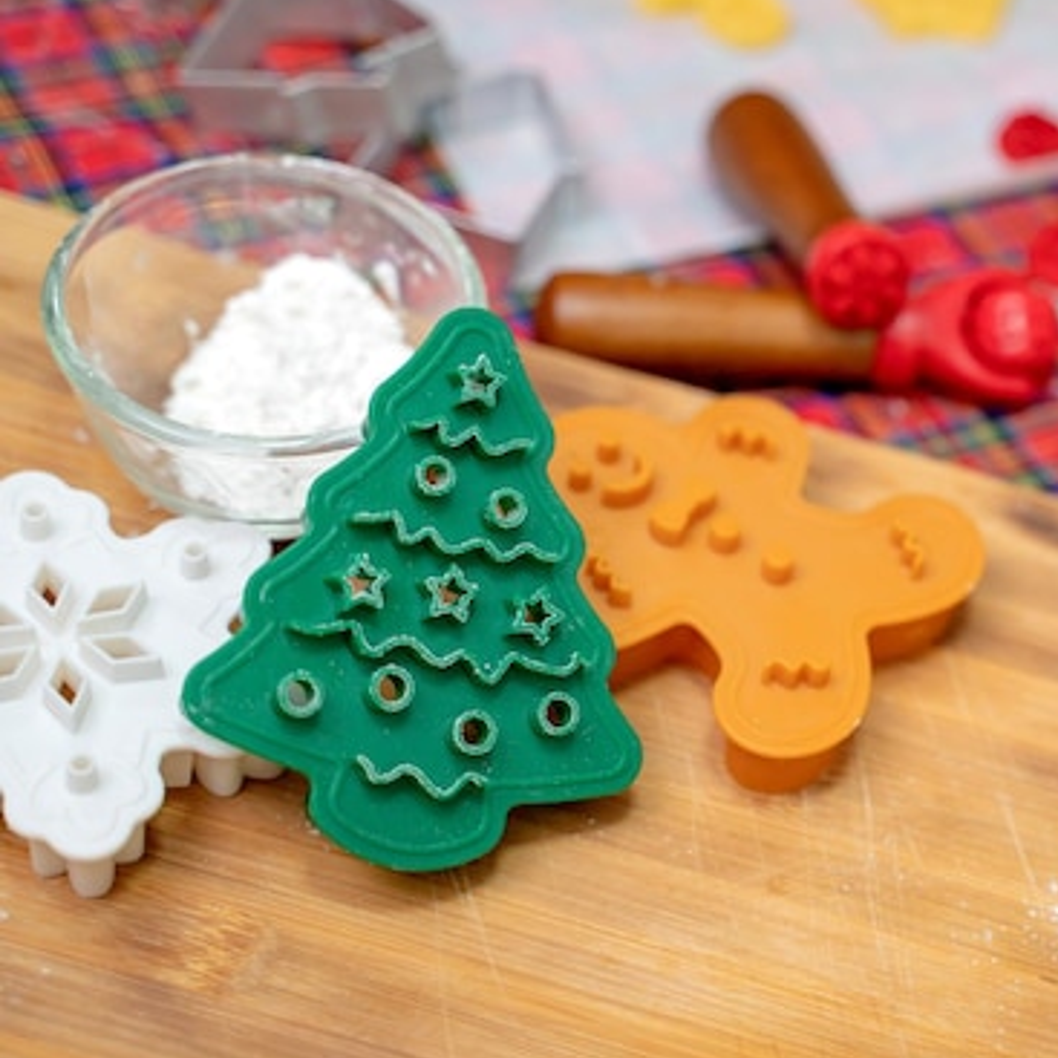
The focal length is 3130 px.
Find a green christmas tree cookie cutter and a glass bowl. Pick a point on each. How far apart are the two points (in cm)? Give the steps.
Green christmas tree cookie cutter: at (430, 627), depth ~ 51.8 cm
Glass bowl: at (246, 321), depth ~ 57.1 cm
Offset across the image ~ 6.8 cm
Depth offset = 57.1 - 51.8 = 5.3 cm
Straight-line distance = sqrt(offset across the image**2 + depth offset**2) = sqrt(6.8**2 + 5.3**2) = 8.6 cm
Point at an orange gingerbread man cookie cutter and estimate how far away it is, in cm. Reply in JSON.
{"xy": [756, 575], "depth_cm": 56.1}
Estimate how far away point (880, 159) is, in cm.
75.6
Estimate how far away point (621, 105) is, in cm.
75.8
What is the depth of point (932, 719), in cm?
56.3
